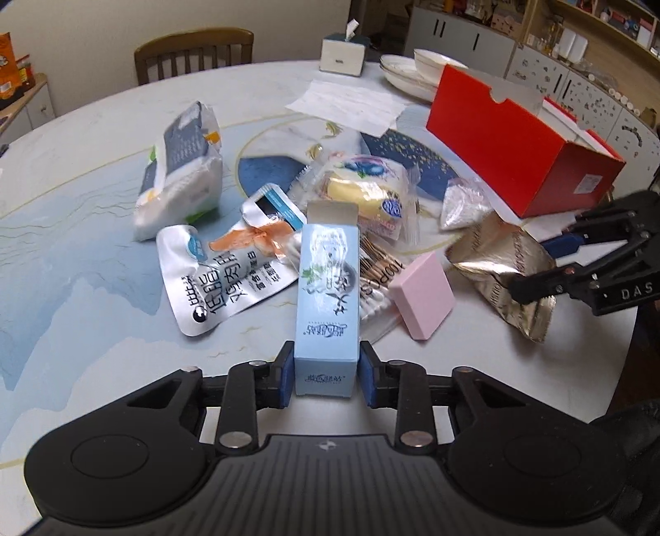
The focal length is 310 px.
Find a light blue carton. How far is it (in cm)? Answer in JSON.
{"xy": [327, 297], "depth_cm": 14.2}
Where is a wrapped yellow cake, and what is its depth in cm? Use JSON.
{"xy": [366, 193], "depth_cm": 21.5}
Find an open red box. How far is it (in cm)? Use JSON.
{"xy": [519, 144], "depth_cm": 26.6}
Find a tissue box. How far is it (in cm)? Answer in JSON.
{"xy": [344, 54], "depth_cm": 49.5}
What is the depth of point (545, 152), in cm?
23.9
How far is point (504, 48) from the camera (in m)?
1.406
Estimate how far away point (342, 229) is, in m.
0.155
